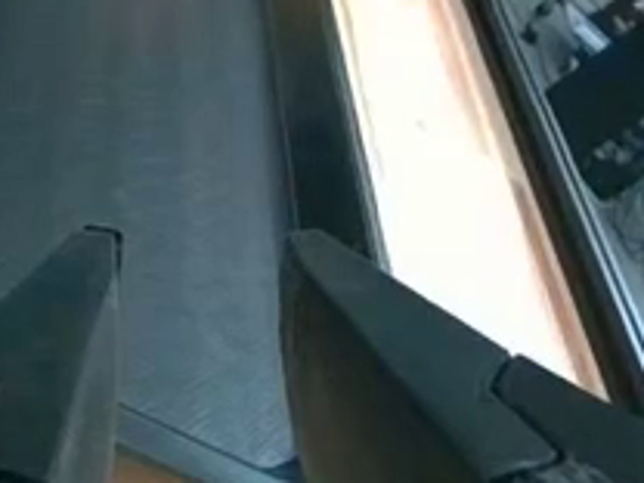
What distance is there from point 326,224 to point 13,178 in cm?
13.2

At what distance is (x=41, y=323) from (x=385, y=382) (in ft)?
0.089

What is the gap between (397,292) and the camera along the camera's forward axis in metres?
0.093

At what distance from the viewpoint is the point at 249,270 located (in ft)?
1.092

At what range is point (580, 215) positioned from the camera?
0.566 meters

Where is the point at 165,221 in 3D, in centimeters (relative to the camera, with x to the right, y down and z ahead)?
(-4.9, -0.6, 31.1)

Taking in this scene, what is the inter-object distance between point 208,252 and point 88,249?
0.736 ft

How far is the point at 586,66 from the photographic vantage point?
357.0cm

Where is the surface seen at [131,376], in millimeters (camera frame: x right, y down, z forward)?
(-50, 35, 264)

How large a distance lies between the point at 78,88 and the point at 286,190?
0.316 feet

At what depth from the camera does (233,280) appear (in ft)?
1.061

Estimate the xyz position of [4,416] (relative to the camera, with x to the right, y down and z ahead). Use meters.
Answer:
(-0.021, 0.012, 0.065)

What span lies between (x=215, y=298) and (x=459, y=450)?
244mm

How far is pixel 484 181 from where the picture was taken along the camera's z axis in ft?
1.765

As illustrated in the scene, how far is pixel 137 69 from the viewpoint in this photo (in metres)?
0.346

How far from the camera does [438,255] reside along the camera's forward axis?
0.448 meters

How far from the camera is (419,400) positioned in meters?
0.076
